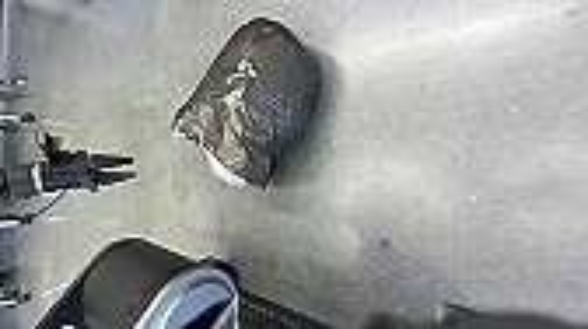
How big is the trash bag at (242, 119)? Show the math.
Actual size ~ 29.5 cm
Edges: (211, 163), (296, 43)
Size in pixels = sqrt((296 - 211)**2 + (163 - 43)**2) = 147 px
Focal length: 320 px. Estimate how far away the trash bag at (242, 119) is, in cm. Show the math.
Depth = focal length * actual size / size in pixels = 320 * 29.5 / 147 = 64.2 cm
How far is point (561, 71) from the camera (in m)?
0.473
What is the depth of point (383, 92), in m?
0.633
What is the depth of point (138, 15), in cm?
125.8
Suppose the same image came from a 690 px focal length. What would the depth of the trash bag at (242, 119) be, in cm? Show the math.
Depth = focal length * actual size / size in pixels = 690 * 29.5 / 147 = 138.5 cm
